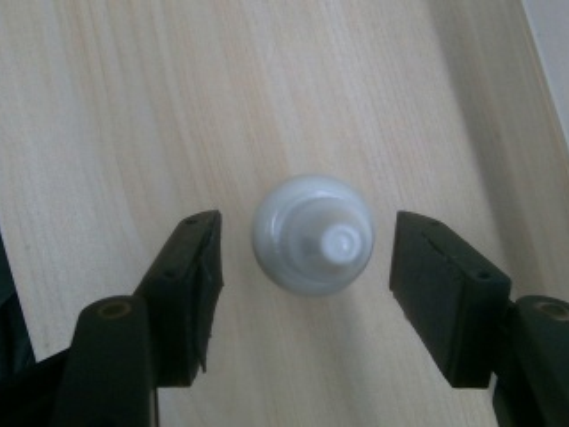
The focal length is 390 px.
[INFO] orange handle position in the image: not visible
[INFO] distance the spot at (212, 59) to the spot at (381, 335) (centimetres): 11.9
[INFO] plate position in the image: no plate in this image
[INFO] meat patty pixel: no meat patty in view
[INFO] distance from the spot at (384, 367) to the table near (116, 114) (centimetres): 13.5
